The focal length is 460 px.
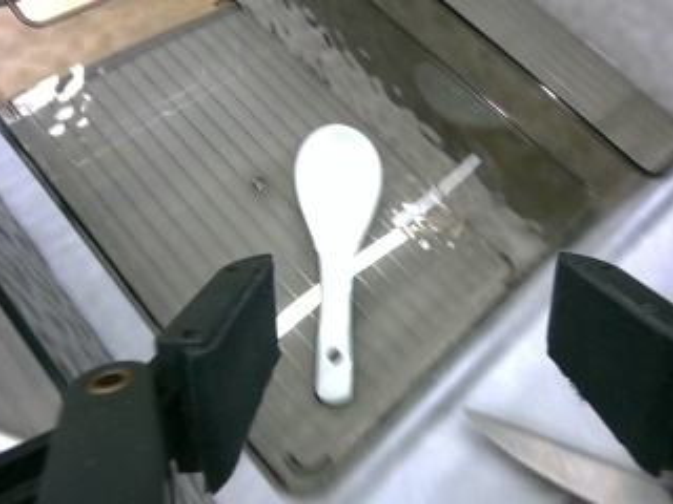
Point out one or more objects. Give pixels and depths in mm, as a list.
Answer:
- white spoon (335,246): 221 mm

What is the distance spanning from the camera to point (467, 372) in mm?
216

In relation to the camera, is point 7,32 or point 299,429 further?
point 7,32

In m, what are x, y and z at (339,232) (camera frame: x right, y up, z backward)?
(0.002, 0.010, -0.224)

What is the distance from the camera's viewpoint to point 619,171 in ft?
0.88

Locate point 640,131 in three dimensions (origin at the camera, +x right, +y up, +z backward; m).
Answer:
(0.199, 0.079, -0.280)

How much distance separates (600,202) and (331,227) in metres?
0.16

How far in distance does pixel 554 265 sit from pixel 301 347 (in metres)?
0.14

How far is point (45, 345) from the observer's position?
144 millimetres

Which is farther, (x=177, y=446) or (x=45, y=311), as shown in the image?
(x=45, y=311)

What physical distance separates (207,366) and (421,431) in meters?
0.16

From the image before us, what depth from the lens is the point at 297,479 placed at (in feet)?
0.64

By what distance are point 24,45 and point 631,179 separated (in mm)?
352

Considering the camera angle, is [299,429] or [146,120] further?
[146,120]

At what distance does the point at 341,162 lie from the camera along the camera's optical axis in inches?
9.12

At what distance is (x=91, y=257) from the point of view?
23.1cm

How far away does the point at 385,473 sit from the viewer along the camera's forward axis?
0.20 meters

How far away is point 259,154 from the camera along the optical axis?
25.9cm
